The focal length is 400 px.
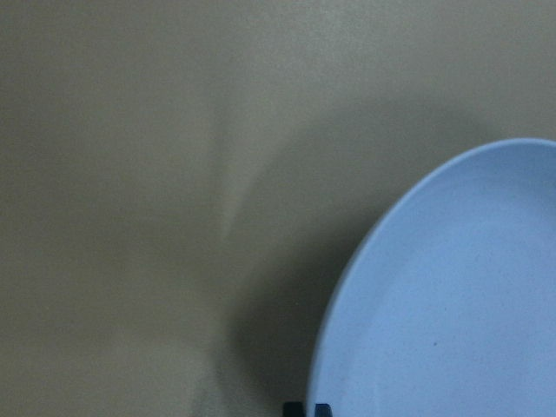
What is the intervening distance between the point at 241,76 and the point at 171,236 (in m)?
0.080

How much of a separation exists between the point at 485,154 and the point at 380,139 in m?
0.053

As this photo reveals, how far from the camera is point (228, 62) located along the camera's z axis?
0.606 ft

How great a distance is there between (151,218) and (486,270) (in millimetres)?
162

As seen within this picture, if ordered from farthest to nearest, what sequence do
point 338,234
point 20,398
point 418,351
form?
point 338,234
point 418,351
point 20,398

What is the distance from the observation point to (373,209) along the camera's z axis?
0.702ft

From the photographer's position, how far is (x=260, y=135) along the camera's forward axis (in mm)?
190

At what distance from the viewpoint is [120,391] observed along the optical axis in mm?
171

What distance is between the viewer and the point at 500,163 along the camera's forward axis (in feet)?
0.609

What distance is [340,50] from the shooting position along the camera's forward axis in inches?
8.06

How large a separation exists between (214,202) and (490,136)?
0.565ft

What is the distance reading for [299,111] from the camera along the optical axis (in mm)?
197

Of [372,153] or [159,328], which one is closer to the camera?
[159,328]

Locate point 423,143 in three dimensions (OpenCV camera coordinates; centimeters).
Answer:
(8.1, -3.7, 22.4)

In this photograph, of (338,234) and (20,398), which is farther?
(338,234)

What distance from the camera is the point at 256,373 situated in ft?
0.627

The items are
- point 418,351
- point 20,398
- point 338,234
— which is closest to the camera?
point 20,398

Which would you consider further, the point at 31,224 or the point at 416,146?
the point at 416,146

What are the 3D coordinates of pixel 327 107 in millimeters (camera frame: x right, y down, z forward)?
(25, -52, 203)

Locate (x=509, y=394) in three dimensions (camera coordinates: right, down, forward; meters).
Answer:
(0.116, 0.092, 0.201)

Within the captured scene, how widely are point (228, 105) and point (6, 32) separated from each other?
90 mm

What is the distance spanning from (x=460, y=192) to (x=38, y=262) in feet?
0.603

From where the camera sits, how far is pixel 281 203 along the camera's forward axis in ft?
0.638
